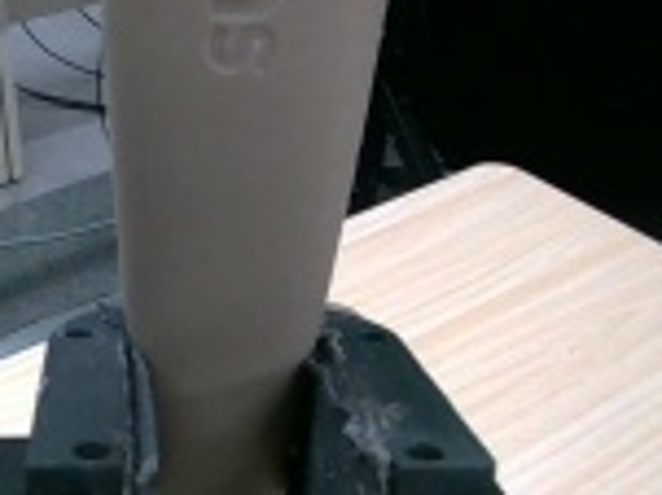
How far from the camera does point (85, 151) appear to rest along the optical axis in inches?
85.66

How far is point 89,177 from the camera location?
2.085 meters

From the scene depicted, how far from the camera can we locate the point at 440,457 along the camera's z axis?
8.0 centimetres

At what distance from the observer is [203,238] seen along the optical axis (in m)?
0.085

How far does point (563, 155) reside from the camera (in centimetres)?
137.3

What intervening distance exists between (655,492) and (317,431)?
0.477m

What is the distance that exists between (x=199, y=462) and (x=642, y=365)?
545 millimetres

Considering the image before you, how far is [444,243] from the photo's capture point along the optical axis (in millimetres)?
698

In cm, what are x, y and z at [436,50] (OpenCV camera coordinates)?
(14.8, -29.5, 152.5)

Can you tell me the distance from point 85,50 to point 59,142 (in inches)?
14.88

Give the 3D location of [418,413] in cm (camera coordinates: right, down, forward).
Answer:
(0.7, 1.5, 8.7)

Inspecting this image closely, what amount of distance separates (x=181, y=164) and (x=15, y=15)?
189.9cm

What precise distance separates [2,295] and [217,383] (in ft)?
5.681

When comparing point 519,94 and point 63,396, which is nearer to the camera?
point 63,396

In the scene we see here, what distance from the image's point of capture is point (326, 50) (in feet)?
0.257

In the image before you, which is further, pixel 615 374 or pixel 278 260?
pixel 615 374

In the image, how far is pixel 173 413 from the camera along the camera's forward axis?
0.314 ft

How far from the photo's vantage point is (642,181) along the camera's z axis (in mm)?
1285

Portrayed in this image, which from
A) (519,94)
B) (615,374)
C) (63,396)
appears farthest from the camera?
(519,94)

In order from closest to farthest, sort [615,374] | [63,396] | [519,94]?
[63,396], [615,374], [519,94]

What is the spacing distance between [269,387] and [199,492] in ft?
0.060

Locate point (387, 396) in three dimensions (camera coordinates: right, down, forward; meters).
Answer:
(0.005, 0.014, 0.090)
